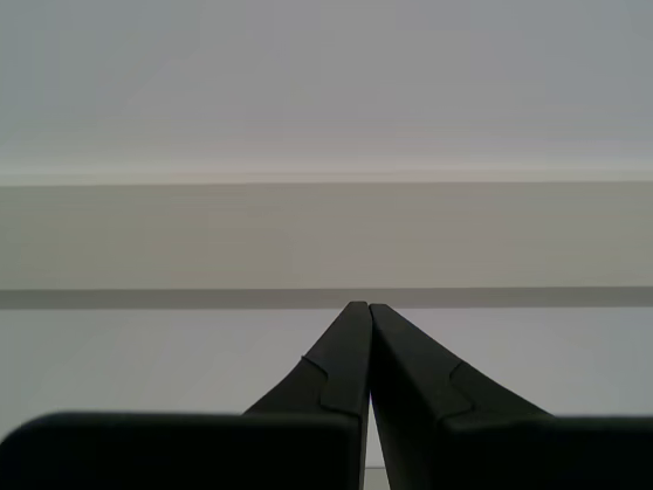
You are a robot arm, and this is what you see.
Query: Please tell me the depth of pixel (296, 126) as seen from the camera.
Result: 0.39 metres.
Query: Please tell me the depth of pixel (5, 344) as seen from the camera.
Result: 0.47 metres.
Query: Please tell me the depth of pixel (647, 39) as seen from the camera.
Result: 0.36 metres.
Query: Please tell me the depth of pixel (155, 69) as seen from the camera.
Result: 0.38 metres.
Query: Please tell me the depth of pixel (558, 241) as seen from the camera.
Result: 0.40 metres.
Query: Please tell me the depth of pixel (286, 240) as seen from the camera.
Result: 0.41 metres.
